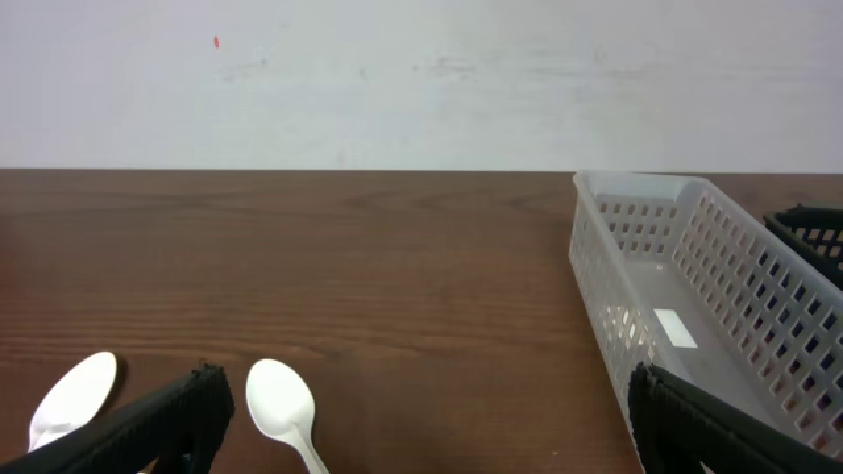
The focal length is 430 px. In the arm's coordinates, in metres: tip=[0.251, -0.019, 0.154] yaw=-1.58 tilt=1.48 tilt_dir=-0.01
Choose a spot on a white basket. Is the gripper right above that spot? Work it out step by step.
White basket: pixel (675, 252)
Going straight down, the gripper lands: below the picture
Error right in the picture ≈ 0.254 m
Error up in the picture ≈ 0.292 m
Picture right, in the arm's axes = (cos(yaw), sin(yaw)) = (cos(-1.58), sin(-1.58)) = (-0.009, -1.000)
Picture up, in the arm's axes = (-sin(yaw), cos(yaw)) = (1.000, -0.009)
Move = error right * picture right + error up * picture up = 0.254 * (-0.009, -1.000) + 0.292 * (1.000, -0.009) = (0.290, -0.257) m
New position = tip + move = (0.251, -0.019) + (0.290, -0.257) = (0.541, -0.276) m
Length of the move = sqrt(0.290^2 + (-0.257)^2) = 0.387 m
Lined up (within 0.02 m)? 0.387 >= 0.02, so no
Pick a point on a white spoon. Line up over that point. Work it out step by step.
White spoon: pixel (279, 399)
Going straight down, the gripper lands: below the picture
Error right in the picture ≈ -0.085 m
Error up in the picture ≈ 0.115 m
Picture right, in the arm's axes = (cos(yaw), sin(yaw)) = (cos(-1.58), sin(-1.58)) = (-0.009, -1.000)
Picture up, in the arm's axes = (-sin(yaw), cos(yaw)) = (1.000, -0.009)
Move = error right * picture right + error up * picture up = -0.085 * (-0.009, -1.000) + 0.115 * (1.000, -0.009) = (0.116, 0.084) m
New position = tip + move = (0.251, -0.019) + (0.116, 0.084) = (0.367, 0.065) m
Length of the move = sqrt(0.116^2 + 0.084^2) = 0.143 m
Lined up before the move (within 0.02 m)? 0.143 >= 0.02, so no
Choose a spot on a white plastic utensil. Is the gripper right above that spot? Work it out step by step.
White plastic utensil: pixel (71, 403)
Going straight down, the gripper lands: below the picture
Error right in the picture ≈ -0.216 m
Error up in the picture ≈ 0.109 m
Picture right, in the arm's axes = (cos(yaw), sin(yaw)) = (cos(-1.58), sin(-1.58)) = (-0.009, -1.000)
Picture up, in the arm's axes = (-sin(yaw), cos(yaw)) = (1.000, -0.009)
Move = error right * picture right + error up * picture up = -0.216 * (-0.009, -1.000) + 0.109 * (1.000, -0.009) = (0.111, 0.215) m
New position = tip + move = (0.251, -0.019) + (0.111, 0.215) = (0.362, 0.196) m
Length of the move = sqrt(0.111^2 + 0.215^2) = 0.242 m
Lined up (within 0.02 m)? 0.242 >= 0.02, so no
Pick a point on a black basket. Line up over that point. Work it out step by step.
Black basket: pixel (806, 225)
Going straight down, the gripper lands: below the picture
Error right in the picture ≈ 0.332 m
Error up in the picture ≈ 0.255 m
Picture right, in the arm's axes = (cos(yaw), sin(yaw)) = (cos(-1.58), sin(-1.58)) = (-0.009, -1.000)
Picture up, in the arm's axes = (-sin(yaw), cos(yaw)) = (1.000, -0.009)
Move = error right * picture right + error up * picture up = 0.332 * (-0.009, -1.000) + 0.255 * (1.000, -0.009) = (0.252, -0.334) m
New position = tip + move = (0.251, -0.019) + (0.252, -0.334) = (0.503, -0.353) m
Length of the move = sqrt(0.252^2 + (-0.334)^2) = 0.418 m
Lined up before the move (within 0.02 m)? 0.418 >= 0.02, so no
